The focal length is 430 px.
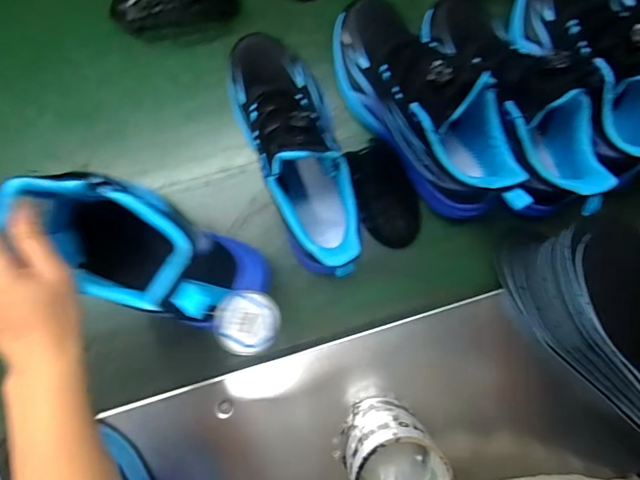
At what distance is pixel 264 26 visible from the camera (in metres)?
0.513

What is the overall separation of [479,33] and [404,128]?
0.489ft

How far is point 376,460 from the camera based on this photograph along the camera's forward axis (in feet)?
1.309

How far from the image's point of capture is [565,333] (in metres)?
0.417

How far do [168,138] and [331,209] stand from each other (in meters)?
0.212

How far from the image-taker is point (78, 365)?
0.308 meters

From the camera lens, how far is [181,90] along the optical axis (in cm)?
51.1

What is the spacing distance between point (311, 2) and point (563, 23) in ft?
0.942

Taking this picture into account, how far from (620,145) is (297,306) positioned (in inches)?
14.95

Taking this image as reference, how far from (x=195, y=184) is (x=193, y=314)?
24.7cm

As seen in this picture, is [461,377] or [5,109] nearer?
[5,109]

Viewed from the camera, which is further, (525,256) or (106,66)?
(106,66)

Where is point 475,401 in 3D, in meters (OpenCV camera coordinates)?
(0.222, 0.230, 0.597)

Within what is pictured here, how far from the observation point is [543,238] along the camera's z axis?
43.6 cm

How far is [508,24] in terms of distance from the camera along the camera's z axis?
50.8 cm

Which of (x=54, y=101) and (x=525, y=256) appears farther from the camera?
(x=54, y=101)

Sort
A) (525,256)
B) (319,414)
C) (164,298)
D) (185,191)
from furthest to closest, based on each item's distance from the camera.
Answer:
(319,414)
(185,191)
(525,256)
(164,298)

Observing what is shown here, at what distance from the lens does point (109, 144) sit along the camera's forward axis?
1.677ft

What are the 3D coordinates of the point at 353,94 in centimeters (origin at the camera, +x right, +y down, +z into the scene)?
(3.9, -16.2, 47.9)

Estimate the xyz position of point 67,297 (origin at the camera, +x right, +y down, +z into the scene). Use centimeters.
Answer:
(-17.6, 4.0, 31.1)

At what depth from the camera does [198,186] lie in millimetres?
500

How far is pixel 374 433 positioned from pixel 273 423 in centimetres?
37.3

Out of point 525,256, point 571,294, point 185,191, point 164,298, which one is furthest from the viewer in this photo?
point 185,191
